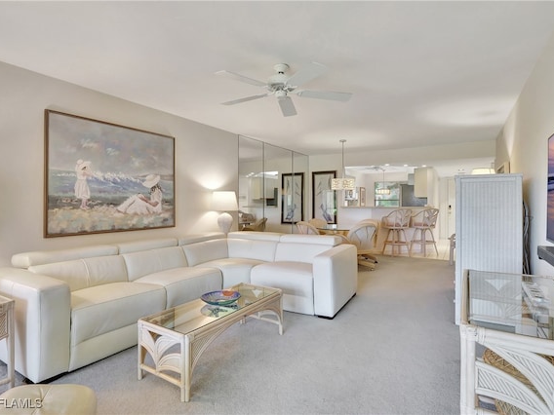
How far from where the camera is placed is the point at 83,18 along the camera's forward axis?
1983 millimetres

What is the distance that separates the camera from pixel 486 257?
2.65 m

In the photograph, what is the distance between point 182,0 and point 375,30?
1257mm

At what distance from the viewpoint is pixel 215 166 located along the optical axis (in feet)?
16.0

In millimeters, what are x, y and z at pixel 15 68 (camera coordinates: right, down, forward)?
(-2260, -1201, 2686)

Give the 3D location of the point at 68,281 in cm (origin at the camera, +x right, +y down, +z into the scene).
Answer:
(-176, 62, 262)

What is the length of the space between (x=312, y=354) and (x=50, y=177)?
2859mm

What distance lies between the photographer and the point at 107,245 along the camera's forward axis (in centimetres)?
319

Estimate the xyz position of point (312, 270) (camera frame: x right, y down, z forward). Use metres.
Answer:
(0.39, 0.69, 3.28)

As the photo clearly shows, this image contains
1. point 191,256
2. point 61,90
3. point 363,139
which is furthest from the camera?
point 363,139

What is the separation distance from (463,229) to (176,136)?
364cm

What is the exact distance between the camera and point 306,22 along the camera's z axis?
1.97m

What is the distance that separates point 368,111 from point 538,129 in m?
1.84

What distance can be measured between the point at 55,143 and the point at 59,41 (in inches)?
41.6

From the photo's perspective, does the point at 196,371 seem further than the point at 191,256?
No

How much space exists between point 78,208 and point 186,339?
2.13 metres

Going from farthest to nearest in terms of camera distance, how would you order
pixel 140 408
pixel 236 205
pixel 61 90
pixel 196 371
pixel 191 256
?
pixel 236 205
pixel 191 256
pixel 61 90
pixel 196 371
pixel 140 408

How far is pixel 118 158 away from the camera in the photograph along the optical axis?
11.4ft

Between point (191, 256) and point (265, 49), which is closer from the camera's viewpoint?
point (265, 49)

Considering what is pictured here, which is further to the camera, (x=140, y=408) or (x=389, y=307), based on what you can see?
(x=389, y=307)

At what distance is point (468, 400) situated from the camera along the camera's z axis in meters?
1.15

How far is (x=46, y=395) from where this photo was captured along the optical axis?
1295mm

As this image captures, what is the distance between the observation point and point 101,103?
3.34 meters
